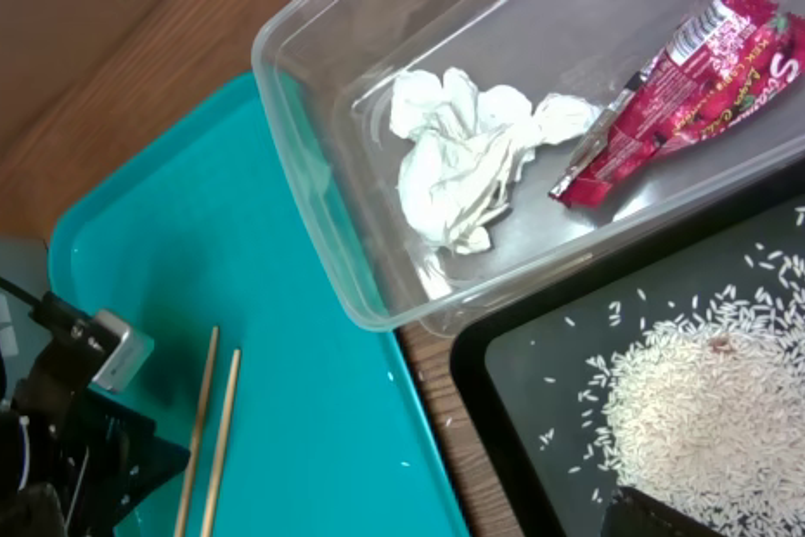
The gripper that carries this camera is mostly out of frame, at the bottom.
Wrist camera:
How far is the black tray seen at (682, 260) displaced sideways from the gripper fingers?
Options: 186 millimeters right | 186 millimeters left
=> 186 millimeters right
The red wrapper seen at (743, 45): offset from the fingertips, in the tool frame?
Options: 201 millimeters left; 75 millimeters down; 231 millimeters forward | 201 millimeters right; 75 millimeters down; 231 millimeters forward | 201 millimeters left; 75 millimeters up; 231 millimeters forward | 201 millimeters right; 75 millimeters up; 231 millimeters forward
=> 201 millimeters right; 75 millimeters up; 231 millimeters forward
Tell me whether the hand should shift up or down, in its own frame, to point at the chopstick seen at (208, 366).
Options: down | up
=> down
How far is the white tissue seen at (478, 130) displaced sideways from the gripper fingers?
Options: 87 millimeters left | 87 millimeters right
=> 87 millimeters right
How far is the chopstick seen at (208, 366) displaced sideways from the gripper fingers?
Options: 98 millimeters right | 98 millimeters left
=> 98 millimeters left
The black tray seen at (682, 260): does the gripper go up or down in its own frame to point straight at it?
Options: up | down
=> down
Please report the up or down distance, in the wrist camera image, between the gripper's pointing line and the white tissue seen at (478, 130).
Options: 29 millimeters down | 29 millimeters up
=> 29 millimeters up
